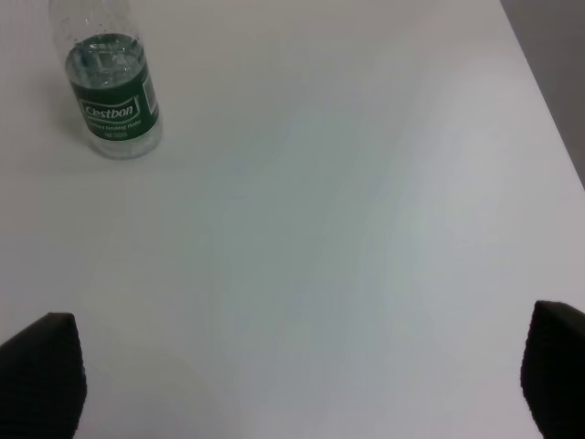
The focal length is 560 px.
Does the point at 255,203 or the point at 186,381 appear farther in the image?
the point at 255,203

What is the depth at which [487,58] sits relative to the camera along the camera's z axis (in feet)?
1.87

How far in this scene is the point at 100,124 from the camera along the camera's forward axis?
0.41 metres

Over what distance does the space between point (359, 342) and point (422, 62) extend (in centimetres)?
31.4

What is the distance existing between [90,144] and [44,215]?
74mm

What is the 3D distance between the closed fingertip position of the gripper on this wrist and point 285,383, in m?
0.23

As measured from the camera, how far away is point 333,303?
1.250ft

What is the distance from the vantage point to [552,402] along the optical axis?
0.366 feet

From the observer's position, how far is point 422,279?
40.1cm

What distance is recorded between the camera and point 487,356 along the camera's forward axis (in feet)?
1.22

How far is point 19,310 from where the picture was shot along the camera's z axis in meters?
0.35

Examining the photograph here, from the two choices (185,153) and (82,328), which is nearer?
(82,328)

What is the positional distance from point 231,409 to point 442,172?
26.1 cm

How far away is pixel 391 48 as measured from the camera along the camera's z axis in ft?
1.85

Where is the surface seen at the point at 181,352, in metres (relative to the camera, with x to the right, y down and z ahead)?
(-0.070, 0.082, 0.347)

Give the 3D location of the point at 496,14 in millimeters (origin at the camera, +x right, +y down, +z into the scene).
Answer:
(223, -227, 620)

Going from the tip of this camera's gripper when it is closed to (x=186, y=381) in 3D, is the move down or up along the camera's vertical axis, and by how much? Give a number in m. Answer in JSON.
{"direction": "down", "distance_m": 0.068}

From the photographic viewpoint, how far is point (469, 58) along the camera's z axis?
567 mm

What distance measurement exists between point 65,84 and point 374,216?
0.931ft

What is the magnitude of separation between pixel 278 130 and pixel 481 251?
0.19 metres

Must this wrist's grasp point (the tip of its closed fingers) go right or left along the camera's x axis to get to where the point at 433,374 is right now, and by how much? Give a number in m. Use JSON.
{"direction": "right", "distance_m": 0.087}

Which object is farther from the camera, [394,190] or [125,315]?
[394,190]

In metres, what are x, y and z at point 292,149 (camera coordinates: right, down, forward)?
(-0.002, -0.059, 0.465)

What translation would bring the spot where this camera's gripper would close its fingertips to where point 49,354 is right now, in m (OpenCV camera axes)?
(-0.048, -0.005, -0.016)
